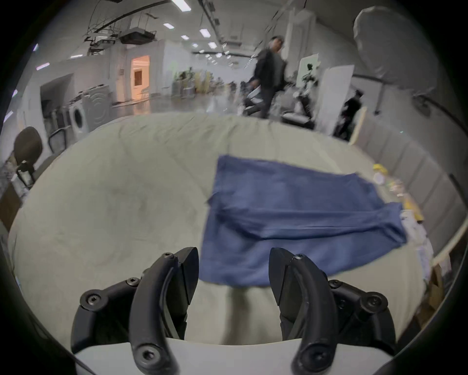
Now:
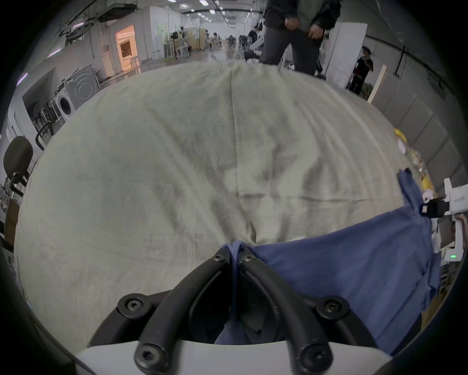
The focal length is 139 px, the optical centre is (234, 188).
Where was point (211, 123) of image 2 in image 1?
[215, 172]
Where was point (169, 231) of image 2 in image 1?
[189, 233]
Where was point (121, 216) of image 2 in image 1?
[156, 223]
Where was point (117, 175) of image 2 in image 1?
[151, 197]
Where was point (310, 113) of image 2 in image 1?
[286, 164]
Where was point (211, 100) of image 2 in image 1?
[216, 154]
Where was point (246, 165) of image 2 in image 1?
[236, 201]
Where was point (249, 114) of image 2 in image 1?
[241, 167]
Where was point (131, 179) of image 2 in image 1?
[162, 201]
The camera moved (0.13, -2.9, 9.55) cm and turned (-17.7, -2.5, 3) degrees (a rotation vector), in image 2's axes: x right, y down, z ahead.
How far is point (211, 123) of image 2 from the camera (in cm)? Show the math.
Same point in image 1: (215, 172)
Lens distortion: too large to triangulate
Depth: about 18.3 cm
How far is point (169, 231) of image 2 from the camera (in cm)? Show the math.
Same point in image 1: (189, 233)
Lens distortion: too large to triangulate
Depth: about 10.7 cm
